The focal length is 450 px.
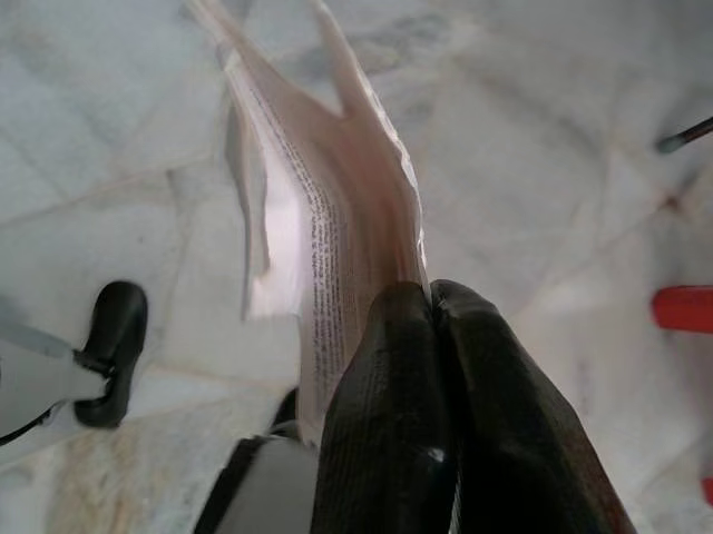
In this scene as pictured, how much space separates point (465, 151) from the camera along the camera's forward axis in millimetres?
699

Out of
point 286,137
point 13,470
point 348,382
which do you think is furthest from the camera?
point 13,470

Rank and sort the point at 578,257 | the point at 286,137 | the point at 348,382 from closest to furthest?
the point at 348,382 → the point at 286,137 → the point at 578,257

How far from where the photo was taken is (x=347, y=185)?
0.130 meters

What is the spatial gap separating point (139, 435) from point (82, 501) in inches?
3.88

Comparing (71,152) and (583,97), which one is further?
(583,97)

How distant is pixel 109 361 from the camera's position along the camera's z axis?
1.742ft

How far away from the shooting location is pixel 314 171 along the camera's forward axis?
0.133 meters

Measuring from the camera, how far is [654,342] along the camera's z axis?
2.413 ft

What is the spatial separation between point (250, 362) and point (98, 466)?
0.224m

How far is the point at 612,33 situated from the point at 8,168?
101.7 centimetres

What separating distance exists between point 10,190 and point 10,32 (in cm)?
22.6

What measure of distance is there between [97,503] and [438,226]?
575 mm

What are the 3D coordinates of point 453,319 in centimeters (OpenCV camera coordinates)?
(1.5, 0.9, 7.3)

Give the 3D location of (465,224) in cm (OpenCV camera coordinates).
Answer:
(15.8, -5.7, 66.9)

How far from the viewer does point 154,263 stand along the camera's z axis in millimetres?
608

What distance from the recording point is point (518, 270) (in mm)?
673

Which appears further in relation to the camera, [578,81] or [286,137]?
[578,81]

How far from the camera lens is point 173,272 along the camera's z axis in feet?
1.998

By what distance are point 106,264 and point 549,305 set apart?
63.3 centimetres

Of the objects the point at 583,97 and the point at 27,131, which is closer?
the point at 27,131

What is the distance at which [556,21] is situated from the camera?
82.9 centimetres

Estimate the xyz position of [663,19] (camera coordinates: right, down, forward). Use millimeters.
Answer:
(574, -459, 848)
